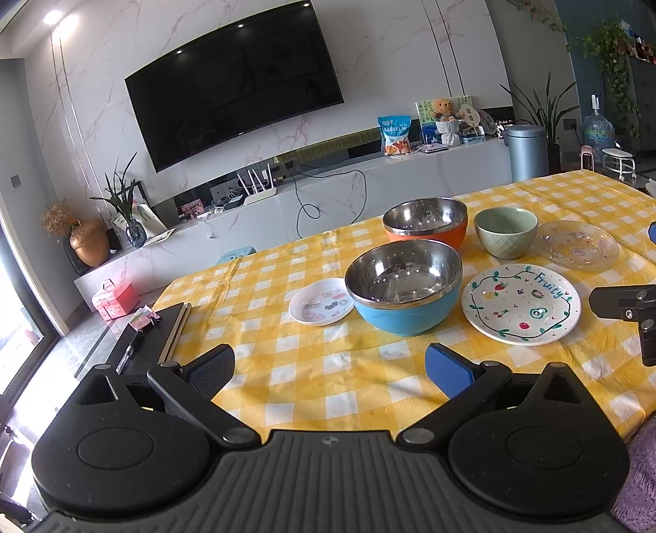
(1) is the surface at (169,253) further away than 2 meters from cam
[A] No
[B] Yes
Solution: A
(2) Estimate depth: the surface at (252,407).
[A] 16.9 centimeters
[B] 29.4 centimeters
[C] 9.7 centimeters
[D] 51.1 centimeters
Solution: B
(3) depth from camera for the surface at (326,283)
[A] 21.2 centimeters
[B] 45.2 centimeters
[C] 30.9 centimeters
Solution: B
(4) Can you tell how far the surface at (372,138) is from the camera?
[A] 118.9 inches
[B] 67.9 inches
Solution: B
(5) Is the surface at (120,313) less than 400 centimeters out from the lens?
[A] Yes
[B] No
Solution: A
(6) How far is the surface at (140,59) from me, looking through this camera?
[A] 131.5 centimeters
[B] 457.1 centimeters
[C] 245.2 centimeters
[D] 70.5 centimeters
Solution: A
